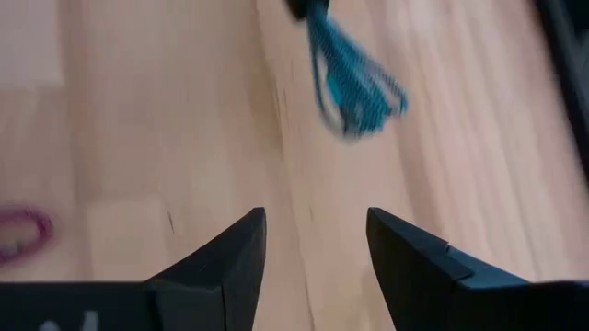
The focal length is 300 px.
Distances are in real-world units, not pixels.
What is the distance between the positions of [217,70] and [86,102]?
9.0cm

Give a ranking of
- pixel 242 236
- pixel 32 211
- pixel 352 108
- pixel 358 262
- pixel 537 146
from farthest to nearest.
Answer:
pixel 537 146 > pixel 358 262 > pixel 32 211 > pixel 352 108 > pixel 242 236

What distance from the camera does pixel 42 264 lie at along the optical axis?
0.554 feet

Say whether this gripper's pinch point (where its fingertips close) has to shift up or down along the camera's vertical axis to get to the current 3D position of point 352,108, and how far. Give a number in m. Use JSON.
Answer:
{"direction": "up", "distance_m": 0.048}

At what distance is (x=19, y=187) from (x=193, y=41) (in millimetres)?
145

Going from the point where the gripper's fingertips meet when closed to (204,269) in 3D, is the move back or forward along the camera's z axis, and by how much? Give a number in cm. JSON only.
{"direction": "back", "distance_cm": 4.8}

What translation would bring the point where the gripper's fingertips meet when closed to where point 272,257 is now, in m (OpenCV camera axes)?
(-0.025, 0.047, 0.107)

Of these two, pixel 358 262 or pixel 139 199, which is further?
pixel 358 262

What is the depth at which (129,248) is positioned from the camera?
0.185 meters

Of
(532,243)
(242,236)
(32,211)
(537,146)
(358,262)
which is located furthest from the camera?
(537,146)

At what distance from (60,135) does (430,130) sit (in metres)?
0.301

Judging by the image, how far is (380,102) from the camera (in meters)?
0.151

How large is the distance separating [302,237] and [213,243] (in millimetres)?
159

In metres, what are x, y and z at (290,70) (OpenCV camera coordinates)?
(-0.002, -0.081, 0.248)

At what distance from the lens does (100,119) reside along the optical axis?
19.2 centimetres

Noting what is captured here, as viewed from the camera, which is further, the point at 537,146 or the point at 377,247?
the point at 537,146

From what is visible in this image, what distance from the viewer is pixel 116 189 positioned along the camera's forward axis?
18.8cm

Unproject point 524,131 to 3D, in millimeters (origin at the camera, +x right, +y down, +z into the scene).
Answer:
(273, -42, 347)

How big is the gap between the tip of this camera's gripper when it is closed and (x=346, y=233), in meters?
0.140

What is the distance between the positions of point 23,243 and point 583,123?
0.564m

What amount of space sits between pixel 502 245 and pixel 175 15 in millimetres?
369

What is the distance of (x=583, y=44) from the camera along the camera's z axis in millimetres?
390

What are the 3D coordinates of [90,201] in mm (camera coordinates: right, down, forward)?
(-125, 21, 182)

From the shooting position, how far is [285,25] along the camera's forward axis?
25.4 centimetres

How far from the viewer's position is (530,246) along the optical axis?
31.8 centimetres

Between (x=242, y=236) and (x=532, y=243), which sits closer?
(x=242, y=236)

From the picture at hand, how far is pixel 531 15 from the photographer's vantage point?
392 mm
